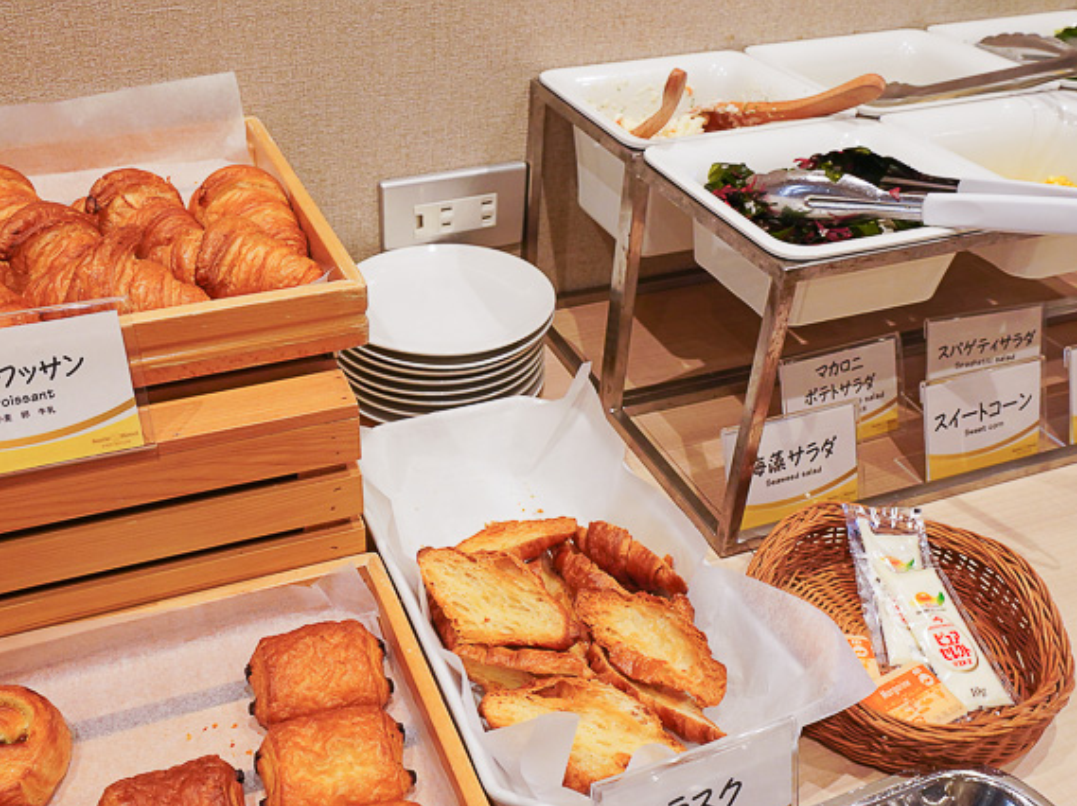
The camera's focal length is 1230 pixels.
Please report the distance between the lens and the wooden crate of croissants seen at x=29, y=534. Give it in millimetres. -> 669 millimetres
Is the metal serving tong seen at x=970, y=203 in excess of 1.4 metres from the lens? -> no
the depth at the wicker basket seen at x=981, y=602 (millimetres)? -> 779 millimetres
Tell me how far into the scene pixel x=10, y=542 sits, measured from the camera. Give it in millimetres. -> 661 millimetres
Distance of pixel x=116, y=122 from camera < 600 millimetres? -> no
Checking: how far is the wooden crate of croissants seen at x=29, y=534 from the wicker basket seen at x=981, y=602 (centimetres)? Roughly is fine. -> 58 centimetres
